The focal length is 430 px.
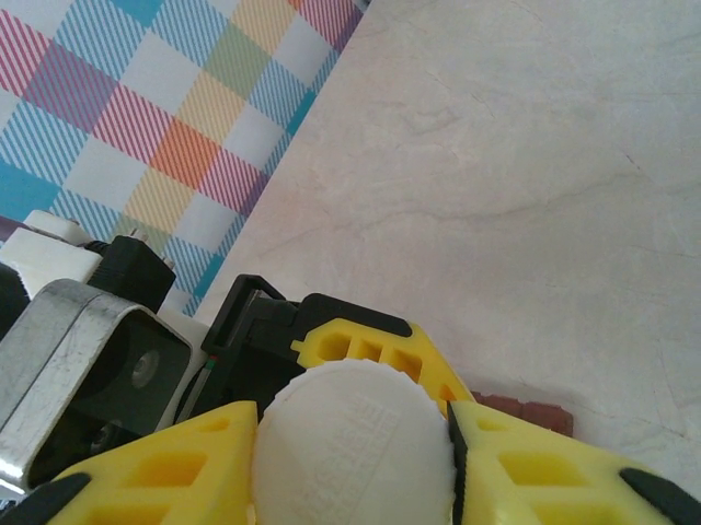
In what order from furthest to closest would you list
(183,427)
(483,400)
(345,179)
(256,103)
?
1. (256,103)
2. (345,179)
3. (483,400)
4. (183,427)

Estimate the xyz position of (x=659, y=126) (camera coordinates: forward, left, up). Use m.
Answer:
(0.327, -0.241, 0.106)

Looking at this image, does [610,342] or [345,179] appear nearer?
[610,342]

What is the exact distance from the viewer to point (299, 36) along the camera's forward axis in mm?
746

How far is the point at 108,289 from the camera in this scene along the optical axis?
10.7cm

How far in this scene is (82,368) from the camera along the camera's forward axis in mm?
87

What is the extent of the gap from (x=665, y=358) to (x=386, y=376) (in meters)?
0.27

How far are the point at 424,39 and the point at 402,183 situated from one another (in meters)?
0.22

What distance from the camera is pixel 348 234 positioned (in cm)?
53.2

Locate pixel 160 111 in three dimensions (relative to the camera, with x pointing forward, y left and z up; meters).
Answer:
(0.662, 0.286, 0.237)

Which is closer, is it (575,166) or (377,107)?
(575,166)

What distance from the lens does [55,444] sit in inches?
3.40

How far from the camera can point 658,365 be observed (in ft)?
0.90

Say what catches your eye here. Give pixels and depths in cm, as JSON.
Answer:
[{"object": "cap", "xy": [356, 438], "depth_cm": 8.2}]

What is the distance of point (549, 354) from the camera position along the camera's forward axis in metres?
0.32

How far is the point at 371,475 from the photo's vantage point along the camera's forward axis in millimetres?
79

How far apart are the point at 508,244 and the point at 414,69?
12.14 inches

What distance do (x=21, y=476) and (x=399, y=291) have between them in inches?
15.00
